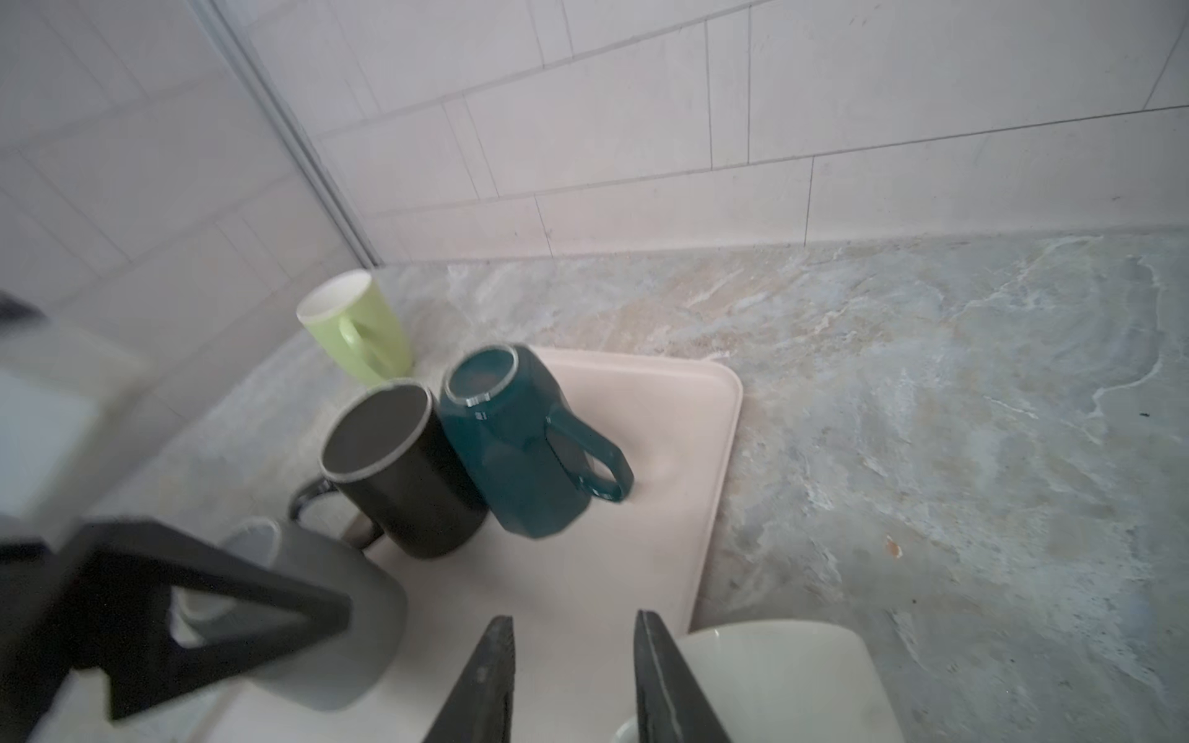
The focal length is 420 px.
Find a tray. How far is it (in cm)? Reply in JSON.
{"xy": [571, 584], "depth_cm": 27.1}
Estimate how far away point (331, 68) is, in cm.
58.4
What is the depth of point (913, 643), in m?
0.20
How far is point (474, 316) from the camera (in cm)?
56.0
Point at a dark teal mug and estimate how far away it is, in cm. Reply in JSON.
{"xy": [518, 437], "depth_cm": 24.6}
